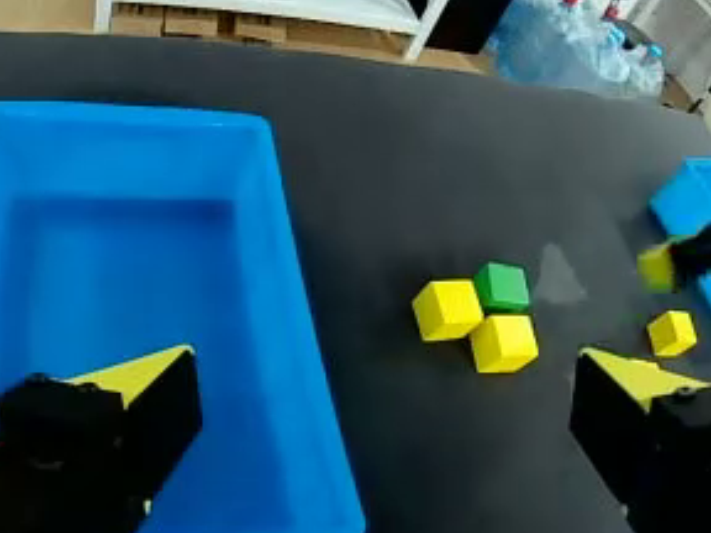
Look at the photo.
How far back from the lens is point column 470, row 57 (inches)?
75.7

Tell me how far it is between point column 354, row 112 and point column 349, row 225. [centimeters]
11.9

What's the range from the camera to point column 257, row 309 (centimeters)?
28.2

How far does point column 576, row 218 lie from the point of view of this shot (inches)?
18.3

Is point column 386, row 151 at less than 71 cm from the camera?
Yes.

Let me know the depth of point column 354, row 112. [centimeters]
42.7

